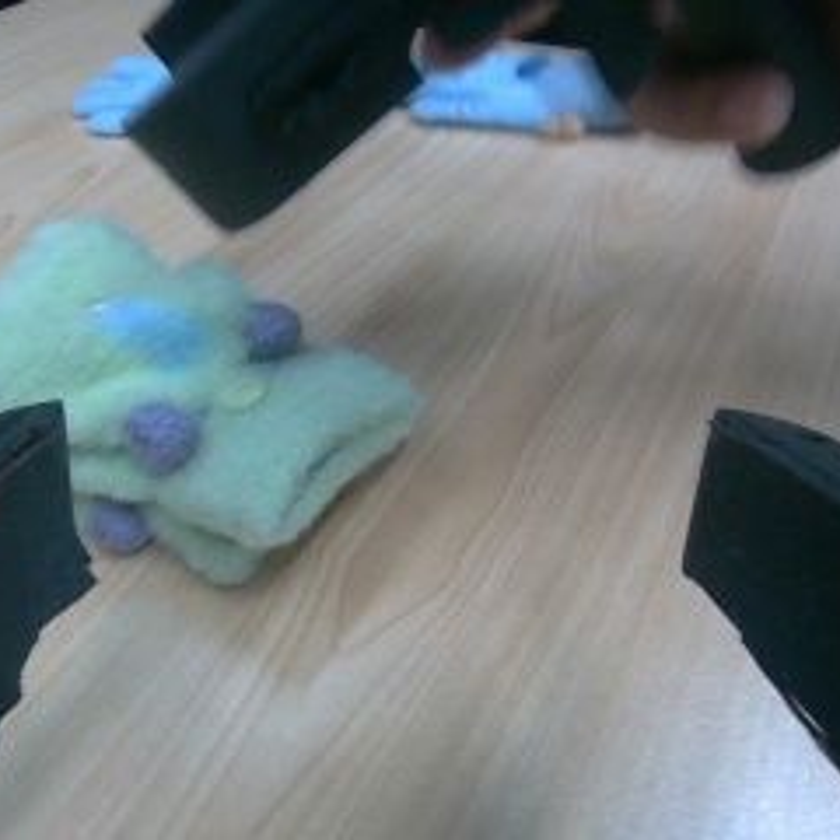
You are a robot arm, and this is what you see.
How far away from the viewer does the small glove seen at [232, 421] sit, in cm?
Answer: 17.1 centimeters, roughly.
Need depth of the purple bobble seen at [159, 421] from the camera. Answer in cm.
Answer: Roughly 16.3 centimeters from the viewpoint.
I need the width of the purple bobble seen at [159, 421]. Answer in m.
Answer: Close to 0.015 meters.
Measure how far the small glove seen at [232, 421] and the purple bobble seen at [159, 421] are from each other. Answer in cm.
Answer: It's about 1.7 centimeters.
